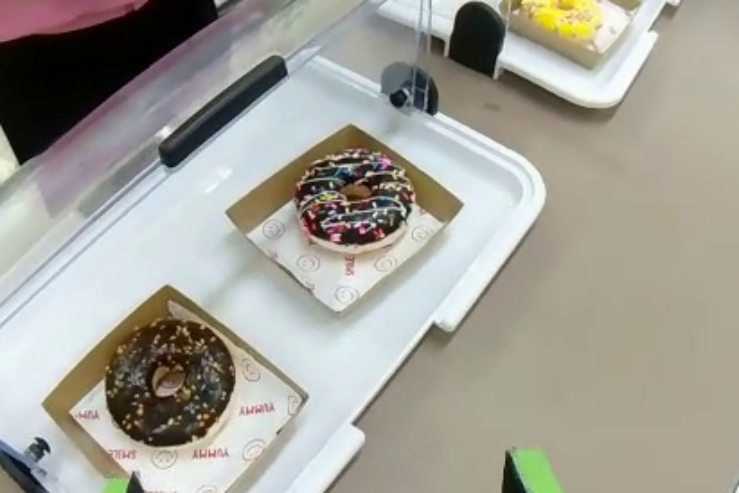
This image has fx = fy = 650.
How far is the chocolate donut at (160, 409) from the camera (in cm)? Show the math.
True size: about 9.0 cm
Edge pixels: (170, 319), (170, 445)
Size in the image = 445 - 319 = 126 px
Depth = focal length * true size / size in the image = 650 * 9.0 / 126 = 46.4 cm
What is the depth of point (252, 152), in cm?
58.1
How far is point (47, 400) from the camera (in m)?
0.44
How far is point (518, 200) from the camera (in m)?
0.53
